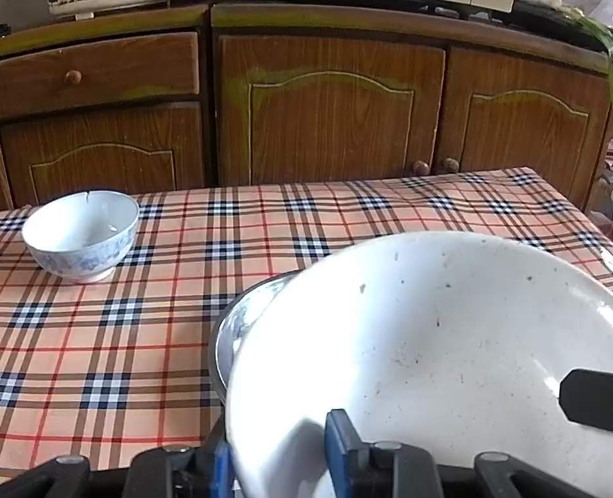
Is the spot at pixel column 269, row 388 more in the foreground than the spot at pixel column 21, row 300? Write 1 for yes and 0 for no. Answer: 1
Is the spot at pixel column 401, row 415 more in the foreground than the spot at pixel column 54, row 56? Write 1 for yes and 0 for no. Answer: 1
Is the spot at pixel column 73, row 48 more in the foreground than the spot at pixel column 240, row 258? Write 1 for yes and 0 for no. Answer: 0
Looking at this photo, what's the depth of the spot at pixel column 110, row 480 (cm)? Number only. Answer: 8.6
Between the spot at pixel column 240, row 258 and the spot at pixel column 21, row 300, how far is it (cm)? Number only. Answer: 24.8
